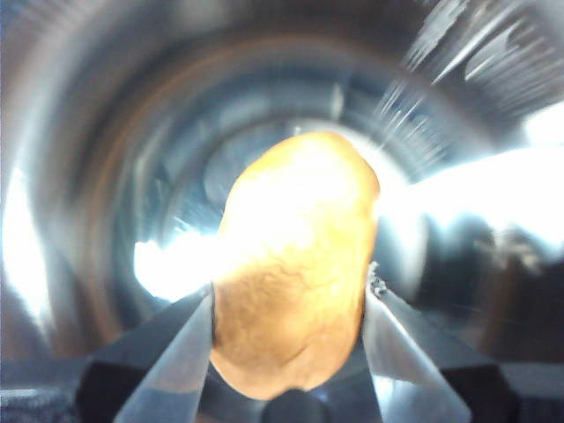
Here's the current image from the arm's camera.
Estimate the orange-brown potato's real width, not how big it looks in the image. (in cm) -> 4.5 cm
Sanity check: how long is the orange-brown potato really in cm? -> 8.1 cm
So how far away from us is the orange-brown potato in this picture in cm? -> 11.6 cm
